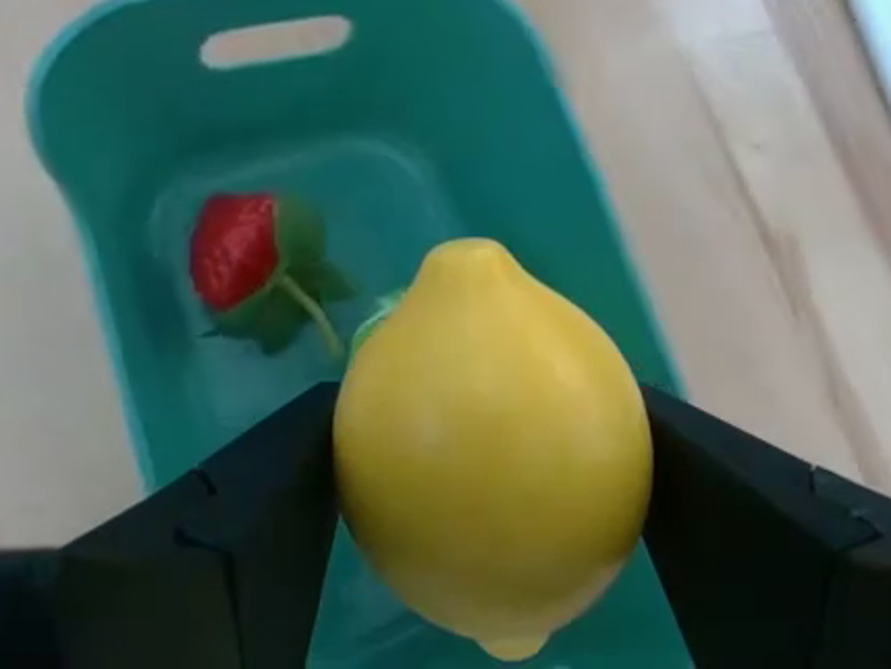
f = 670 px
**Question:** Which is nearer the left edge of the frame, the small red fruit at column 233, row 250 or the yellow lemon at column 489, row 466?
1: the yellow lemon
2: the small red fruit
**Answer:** 2

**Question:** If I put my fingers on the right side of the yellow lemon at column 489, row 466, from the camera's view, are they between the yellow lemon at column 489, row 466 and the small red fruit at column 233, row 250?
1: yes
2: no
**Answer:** 2

